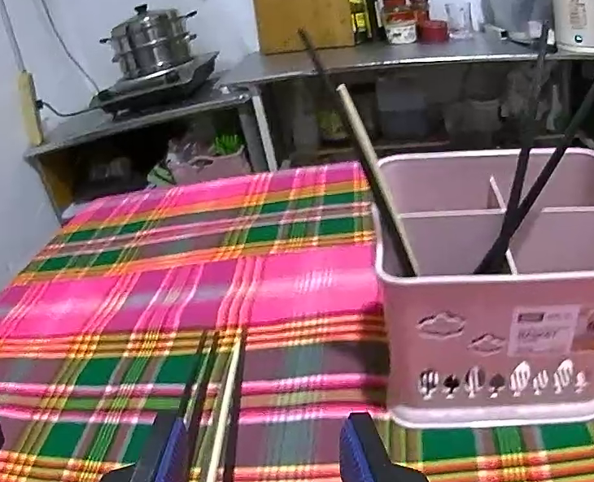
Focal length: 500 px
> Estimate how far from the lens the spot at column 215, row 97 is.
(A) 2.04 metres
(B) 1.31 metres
B
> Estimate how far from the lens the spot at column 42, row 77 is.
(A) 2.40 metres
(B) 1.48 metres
B
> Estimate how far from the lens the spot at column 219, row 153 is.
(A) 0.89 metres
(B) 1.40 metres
B
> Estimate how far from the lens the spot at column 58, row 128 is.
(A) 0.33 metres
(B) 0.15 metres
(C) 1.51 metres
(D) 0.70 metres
C
